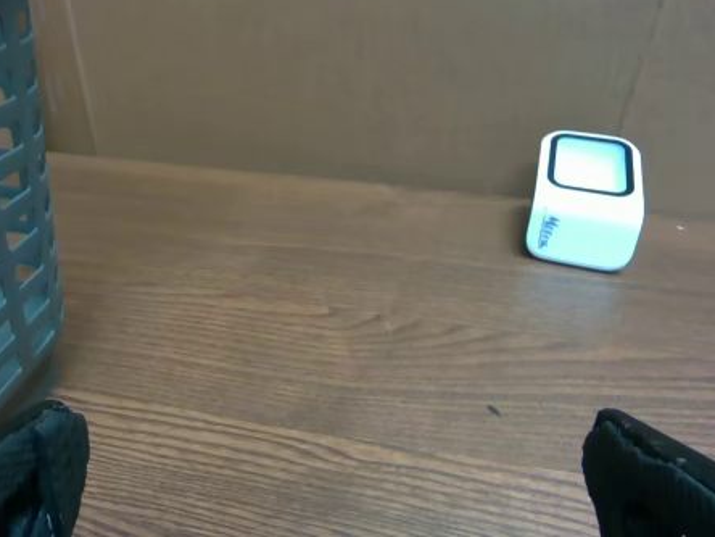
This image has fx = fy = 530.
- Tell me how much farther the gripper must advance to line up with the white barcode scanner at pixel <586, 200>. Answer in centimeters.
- approx. 34.6 cm
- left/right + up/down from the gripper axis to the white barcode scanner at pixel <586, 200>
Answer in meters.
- right 0.218 m, down 0.087 m
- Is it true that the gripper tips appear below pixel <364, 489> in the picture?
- no
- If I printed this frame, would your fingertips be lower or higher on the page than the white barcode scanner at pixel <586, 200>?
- lower
